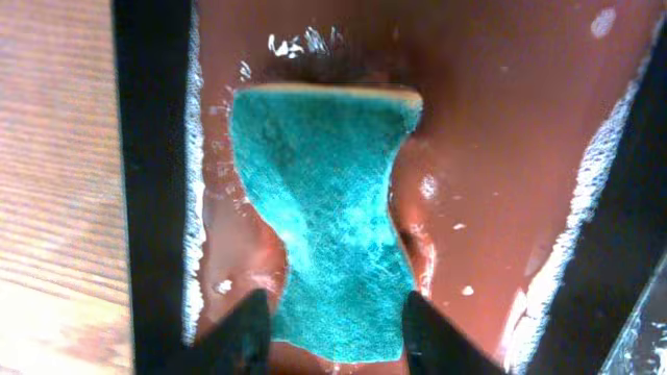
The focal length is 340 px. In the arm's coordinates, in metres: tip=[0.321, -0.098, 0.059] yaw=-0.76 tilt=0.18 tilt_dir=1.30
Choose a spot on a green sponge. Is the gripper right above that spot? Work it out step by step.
Green sponge: pixel (323, 229)
Spot straight below the gripper: (340, 256)
Error right in the image ~ -0.007 m
Error up in the image ~ 0.010 m
Image right, in the arm's axes = (cos(yaw), sin(yaw)) = (cos(-0.76), sin(-0.76)) = (0.725, -0.689)
Image up, in the arm's axes = (-sin(yaw), cos(yaw)) = (0.689, 0.725)
Move = error right * image right + error up * image up = -0.007 * (0.725, -0.689) + 0.010 * (0.689, 0.725) = (0.002, 0.012) m
Goal = tip + move = (0.321, -0.098) + (0.002, 0.012) = (0.323, -0.086) m
Length of the move = sqrt(0.002**2 + 0.012**2) = 0.012 m
Lined up (within 0.02 m)? 0.012 < 0.02, so yes
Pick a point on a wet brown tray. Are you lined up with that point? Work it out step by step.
Wet brown tray: pixel (500, 156)
Spot straight below the gripper: (340, 256)
Error right in the image ~ 0.062 m
Error up in the image ~ 0.033 m
Image right, in the arm's axes = (cos(yaw), sin(yaw)) = (cos(-0.76), sin(-0.76)) = (0.725, -0.689)
Image up, in the arm's axes = (-sin(yaw), cos(yaw)) = (0.689, 0.725)
Move = error right * image right + error up * image up = 0.062 * (0.725, -0.689) + 0.033 * (0.689, 0.725) = (0.068, -0.019) m
Goal = tip + move = (0.321, -0.098) + (0.068, -0.019) = (0.389, -0.117) m
Length of the move = sqrt(0.068**2 + (-0.019)**2) = 0.071 m
Lined up (within 0.02 m)? 0.071 >= 0.02, so no
